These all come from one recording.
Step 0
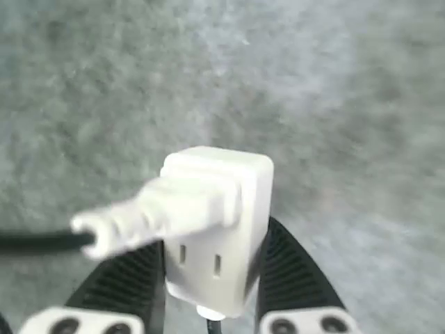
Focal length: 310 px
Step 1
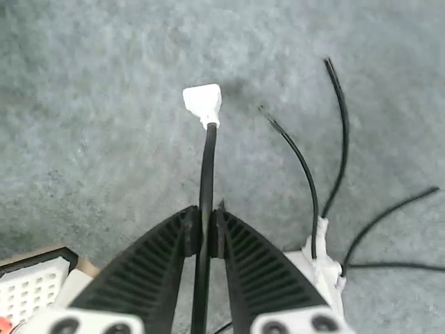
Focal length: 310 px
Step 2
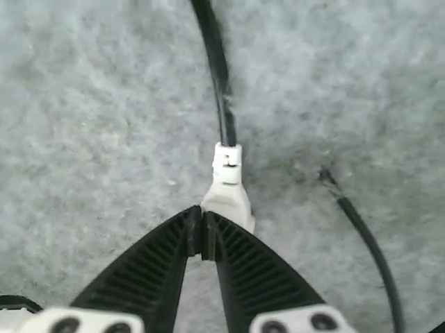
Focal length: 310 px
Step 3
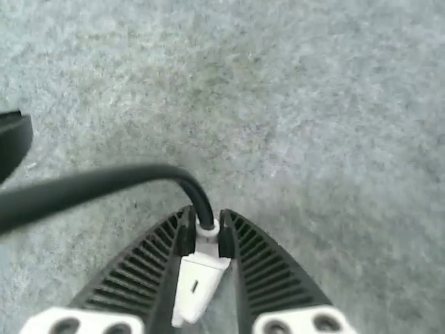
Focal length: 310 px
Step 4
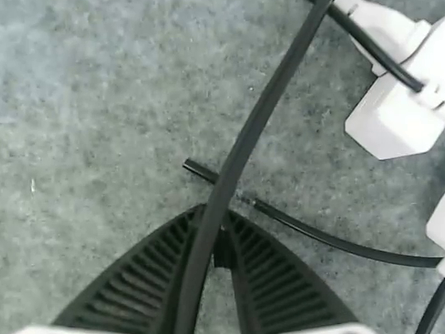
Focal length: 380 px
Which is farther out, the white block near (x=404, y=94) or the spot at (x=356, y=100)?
The spot at (x=356, y=100), by depth.
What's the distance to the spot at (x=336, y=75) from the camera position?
Depth: 13.9 cm.
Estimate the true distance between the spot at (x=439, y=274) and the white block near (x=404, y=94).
I get 7.1 cm.
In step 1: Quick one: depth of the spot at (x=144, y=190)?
Its depth is about 25.0 cm.
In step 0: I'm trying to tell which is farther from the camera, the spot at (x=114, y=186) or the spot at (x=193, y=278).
The spot at (x=114, y=186) is the more distant one.
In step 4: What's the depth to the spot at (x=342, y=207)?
Maybe 13.9 cm.
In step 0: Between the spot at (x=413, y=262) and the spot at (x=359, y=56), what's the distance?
Best guess: 11.1 cm.
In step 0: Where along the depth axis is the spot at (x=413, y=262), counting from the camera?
It's about 15.8 cm away.
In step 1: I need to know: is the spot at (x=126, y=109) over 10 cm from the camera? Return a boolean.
True
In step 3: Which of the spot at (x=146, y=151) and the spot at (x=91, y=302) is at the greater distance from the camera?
The spot at (x=146, y=151) is the more distant one.
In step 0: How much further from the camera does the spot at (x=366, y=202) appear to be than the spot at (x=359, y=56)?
Around 3.1 cm, I think.
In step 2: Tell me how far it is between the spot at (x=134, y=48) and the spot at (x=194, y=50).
Around 1.9 cm.
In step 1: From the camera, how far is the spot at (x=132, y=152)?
24.0 cm.
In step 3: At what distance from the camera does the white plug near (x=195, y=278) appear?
Roughly 16.2 cm.
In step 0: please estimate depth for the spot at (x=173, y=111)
It's roughly 12.3 cm from the lens.
